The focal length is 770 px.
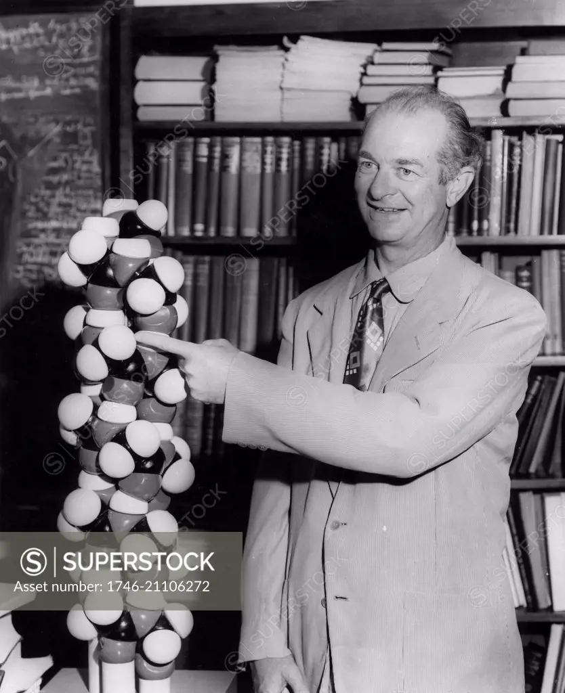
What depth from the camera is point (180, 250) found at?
222 cm

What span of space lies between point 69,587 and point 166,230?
108 cm

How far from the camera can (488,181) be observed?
204 cm

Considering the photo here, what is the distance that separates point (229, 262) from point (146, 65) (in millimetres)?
591

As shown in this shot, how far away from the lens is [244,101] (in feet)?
6.91

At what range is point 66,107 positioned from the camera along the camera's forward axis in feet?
7.33

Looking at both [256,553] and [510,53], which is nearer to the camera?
[256,553]

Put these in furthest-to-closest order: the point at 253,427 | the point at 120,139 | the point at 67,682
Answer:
the point at 120,139 → the point at 67,682 → the point at 253,427

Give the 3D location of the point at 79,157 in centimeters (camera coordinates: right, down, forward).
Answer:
(-59, -55, 223)

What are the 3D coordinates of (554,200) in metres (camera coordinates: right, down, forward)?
(0.72, -0.39, 2.03)

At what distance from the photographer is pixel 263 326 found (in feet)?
7.04

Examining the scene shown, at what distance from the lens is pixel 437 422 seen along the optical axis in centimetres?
120

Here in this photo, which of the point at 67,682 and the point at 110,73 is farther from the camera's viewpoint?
the point at 110,73

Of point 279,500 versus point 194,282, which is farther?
point 194,282

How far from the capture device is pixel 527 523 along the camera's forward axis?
207cm

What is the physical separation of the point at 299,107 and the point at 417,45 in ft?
1.16

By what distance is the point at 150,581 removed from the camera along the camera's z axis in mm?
1237

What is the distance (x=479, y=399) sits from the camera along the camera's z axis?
124 centimetres

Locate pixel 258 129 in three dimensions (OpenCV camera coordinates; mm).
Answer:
(-65, -590, 2086)

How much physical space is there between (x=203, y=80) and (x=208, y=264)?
51 cm

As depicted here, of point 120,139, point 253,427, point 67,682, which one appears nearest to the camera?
point 253,427

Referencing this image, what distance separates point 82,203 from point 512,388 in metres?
1.45

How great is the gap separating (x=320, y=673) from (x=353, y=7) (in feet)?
5.28
